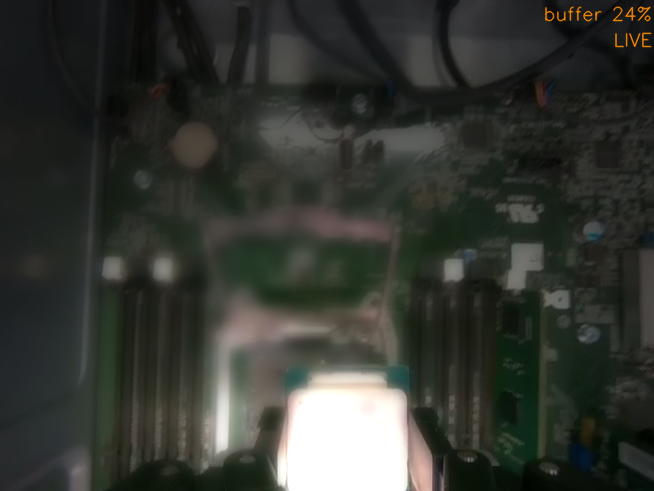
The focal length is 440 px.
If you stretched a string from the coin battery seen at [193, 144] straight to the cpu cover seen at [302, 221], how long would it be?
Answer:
0.06 meters
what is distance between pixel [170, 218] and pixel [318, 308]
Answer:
0.08 meters
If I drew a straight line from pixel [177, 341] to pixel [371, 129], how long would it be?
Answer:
0.12 meters
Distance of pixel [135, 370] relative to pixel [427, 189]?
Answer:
0.15 meters
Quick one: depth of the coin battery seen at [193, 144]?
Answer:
0.19 meters
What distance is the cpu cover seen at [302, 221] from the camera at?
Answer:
0.19 meters
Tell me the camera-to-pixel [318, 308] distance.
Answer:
0.19 meters
